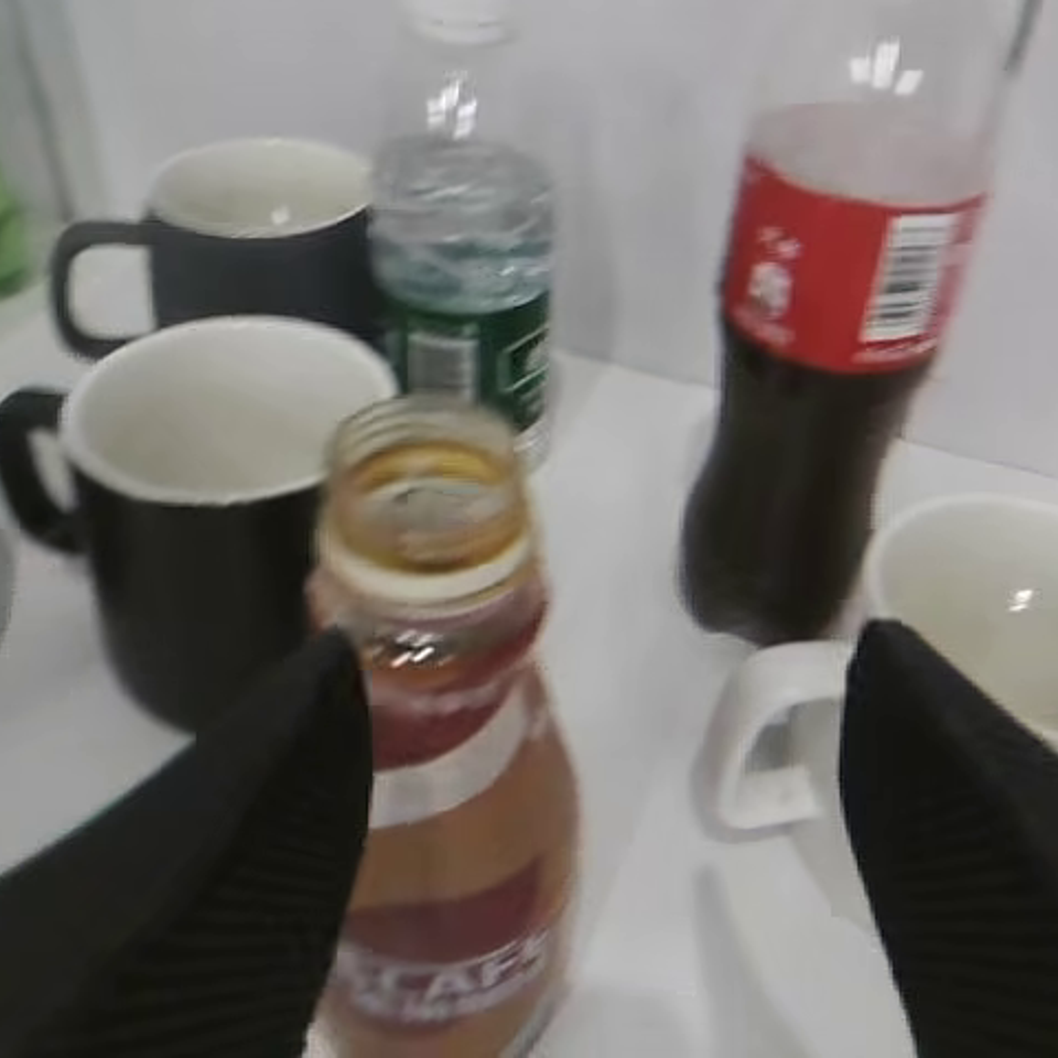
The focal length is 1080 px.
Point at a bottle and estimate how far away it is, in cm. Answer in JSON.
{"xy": [867, 170], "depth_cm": 23.4}
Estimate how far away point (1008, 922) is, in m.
0.081
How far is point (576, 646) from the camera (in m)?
0.307
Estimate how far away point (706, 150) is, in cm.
37.6
